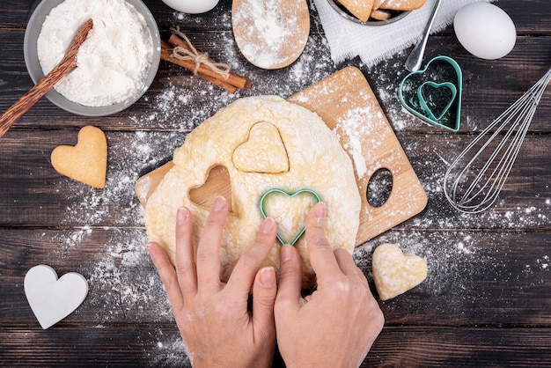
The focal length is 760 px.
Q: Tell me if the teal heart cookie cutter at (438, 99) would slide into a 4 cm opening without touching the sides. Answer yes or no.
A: no
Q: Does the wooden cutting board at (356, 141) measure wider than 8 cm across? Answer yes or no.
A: yes
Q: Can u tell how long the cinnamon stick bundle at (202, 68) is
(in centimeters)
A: 8.9 cm
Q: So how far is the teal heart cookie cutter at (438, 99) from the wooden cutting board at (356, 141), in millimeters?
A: 87 mm
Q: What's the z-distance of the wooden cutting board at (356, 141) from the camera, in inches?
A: 27.5 in
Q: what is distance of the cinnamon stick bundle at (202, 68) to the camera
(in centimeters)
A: 69.5 cm
